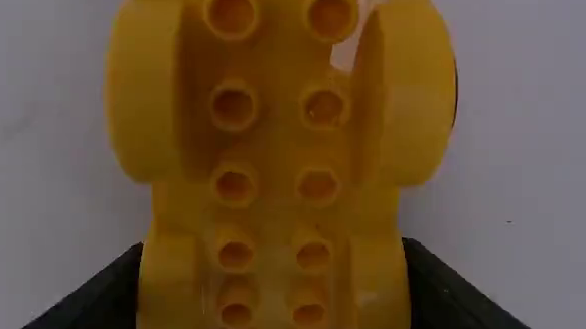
What do the fingertips have to move, sideways, up/down and forward/back, to reach the yellow plastic lego chassis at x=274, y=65, in centimeters? -> left by 0.0; up by 5.1; back by 0.6
